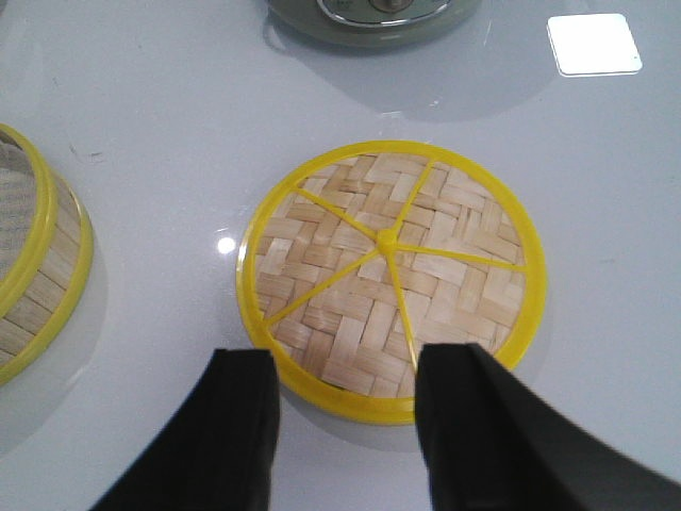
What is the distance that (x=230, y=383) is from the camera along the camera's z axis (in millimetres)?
93

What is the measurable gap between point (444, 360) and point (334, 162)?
0.335 metres

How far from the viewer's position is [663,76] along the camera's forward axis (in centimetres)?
47.4

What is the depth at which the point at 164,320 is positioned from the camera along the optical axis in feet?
1.269

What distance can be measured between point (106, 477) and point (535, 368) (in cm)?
28.8

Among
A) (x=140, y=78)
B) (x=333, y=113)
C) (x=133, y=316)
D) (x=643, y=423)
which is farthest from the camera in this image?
(x=140, y=78)

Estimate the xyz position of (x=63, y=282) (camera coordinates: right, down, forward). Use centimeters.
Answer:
(-19.6, 2.8, 37.8)

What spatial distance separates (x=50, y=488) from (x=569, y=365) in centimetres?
34.6

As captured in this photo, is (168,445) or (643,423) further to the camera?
(643,423)

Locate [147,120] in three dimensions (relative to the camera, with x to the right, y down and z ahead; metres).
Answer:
(-0.174, -0.113, 0.484)

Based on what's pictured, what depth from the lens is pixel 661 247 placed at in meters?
0.392

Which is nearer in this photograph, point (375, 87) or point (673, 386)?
point (673, 386)

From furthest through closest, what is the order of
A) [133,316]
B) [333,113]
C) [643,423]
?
[333,113]
[133,316]
[643,423]

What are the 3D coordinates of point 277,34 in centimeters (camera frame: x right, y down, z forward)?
(-6.0, -21.0, 53.1)

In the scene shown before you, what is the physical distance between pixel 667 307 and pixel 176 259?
361 mm

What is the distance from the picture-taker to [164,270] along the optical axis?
0.407 metres

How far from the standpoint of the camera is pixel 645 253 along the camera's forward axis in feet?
1.281

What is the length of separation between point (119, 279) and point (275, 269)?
12.6cm

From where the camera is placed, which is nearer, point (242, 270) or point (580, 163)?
point (242, 270)

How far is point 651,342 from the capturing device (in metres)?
0.359

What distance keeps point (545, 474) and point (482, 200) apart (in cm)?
34.2

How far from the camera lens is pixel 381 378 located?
1.097 feet

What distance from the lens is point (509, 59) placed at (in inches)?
19.53
